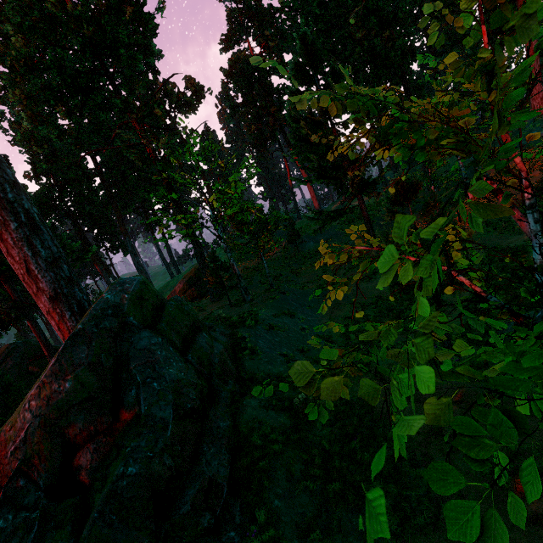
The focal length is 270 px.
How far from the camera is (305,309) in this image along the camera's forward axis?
55.2 feet

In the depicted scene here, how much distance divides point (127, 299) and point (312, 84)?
20.0 metres

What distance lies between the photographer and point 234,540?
494 cm

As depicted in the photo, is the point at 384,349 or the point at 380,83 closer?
the point at 384,349

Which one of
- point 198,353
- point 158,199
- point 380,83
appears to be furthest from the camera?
point 380,83

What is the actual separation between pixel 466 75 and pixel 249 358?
953 centimetres

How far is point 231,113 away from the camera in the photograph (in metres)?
41.7

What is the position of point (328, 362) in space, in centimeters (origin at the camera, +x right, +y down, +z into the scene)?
(217, 346, 1029)

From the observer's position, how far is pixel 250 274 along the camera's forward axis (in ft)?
87.1

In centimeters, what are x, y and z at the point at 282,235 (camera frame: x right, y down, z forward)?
(155, -528, 3978)

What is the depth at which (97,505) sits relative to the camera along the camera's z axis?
455 cm

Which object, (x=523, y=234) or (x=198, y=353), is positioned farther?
(x=523, y=234)

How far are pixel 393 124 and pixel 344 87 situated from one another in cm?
85

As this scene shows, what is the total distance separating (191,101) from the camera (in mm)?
37781

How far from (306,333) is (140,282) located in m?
8.12

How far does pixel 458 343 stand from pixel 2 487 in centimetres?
787

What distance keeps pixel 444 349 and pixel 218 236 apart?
16.1 meters

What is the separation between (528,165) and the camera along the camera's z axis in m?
21.6

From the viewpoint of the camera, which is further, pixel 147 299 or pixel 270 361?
pixel 270 361

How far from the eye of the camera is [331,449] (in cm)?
622

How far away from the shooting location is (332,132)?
802 inches

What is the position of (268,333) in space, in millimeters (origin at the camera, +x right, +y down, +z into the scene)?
(-139, 2873, 12680)

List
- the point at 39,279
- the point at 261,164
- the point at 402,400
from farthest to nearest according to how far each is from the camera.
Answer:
the point at 261,164
the point at 39,279
the point at 402,400
